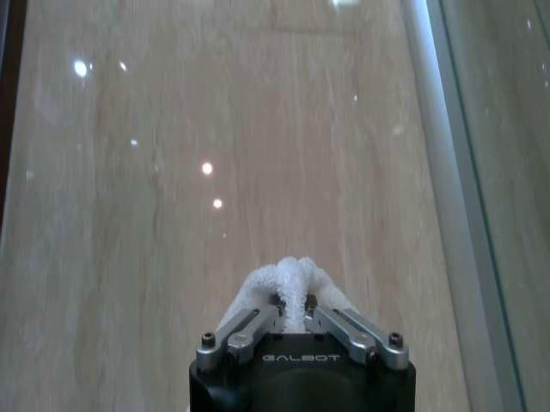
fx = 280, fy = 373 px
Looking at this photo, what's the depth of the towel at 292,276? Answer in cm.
20.8 centimeters.
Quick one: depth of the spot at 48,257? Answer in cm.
31.3 centimeters.
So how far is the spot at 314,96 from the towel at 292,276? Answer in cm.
24.9 centimeters.
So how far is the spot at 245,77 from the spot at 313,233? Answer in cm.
18.6 centimeters.
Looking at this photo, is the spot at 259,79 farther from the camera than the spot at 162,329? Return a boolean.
True
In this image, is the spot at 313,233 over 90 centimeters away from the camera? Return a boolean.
False
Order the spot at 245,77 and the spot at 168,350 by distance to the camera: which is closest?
The spot at 168,350.
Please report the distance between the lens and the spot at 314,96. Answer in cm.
39.6 centimeters.
